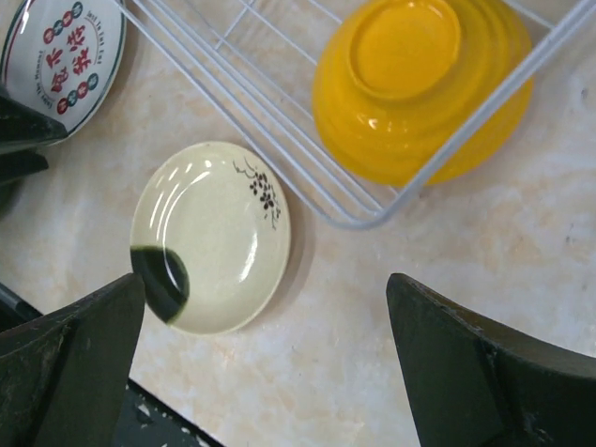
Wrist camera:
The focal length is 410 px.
the yellow bowl at 421,53 forward separation from the gripper tips along the approach axis - 11.0 centimetres
required lateral move for the yellow bowl at 421,53 - right
